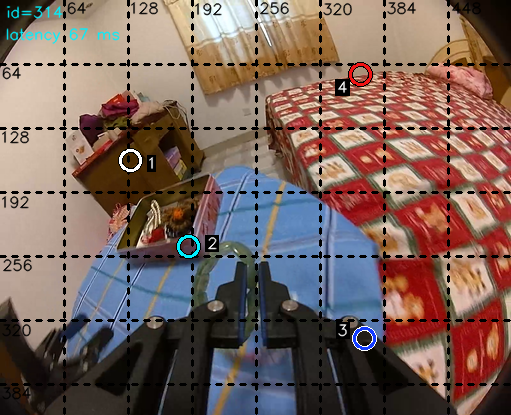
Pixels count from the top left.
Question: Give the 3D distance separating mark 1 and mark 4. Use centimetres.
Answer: 246.0cm

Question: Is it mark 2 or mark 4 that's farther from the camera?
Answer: Mark 4

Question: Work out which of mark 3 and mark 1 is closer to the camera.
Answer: Mark 3

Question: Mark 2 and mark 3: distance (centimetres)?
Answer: 24.3cm

